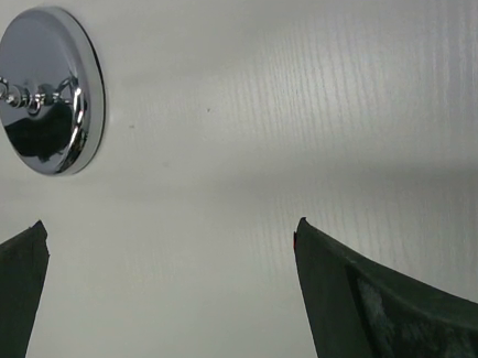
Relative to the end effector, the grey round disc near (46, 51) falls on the left.
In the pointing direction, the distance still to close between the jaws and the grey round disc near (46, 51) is 22.7 centimeters.
